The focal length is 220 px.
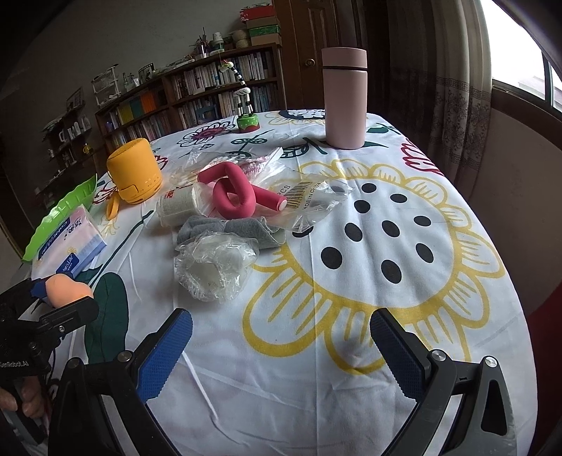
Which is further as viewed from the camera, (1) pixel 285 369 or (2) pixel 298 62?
(2) pixel 298 62

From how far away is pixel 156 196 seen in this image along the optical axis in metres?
0.264

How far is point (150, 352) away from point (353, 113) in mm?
328

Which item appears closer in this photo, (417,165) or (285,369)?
(285,369)

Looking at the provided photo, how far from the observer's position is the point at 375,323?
10.1 cm

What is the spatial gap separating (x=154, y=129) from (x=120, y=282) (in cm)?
176.3

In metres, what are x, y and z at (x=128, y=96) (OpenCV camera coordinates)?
(-1.244, -1.220, 1.080)

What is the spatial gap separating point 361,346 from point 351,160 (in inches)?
9.16

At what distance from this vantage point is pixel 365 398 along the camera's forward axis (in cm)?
9.0

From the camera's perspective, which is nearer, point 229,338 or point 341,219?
point 229,338

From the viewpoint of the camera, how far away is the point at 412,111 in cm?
97.9

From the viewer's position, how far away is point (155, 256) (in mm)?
180

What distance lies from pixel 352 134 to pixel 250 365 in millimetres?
308

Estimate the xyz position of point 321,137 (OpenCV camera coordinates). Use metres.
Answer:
(0.065, -0.185, 0.327)

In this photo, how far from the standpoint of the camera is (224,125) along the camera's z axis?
46.5 centimetres

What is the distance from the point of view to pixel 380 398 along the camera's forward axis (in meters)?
0.088

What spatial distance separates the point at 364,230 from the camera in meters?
0.172
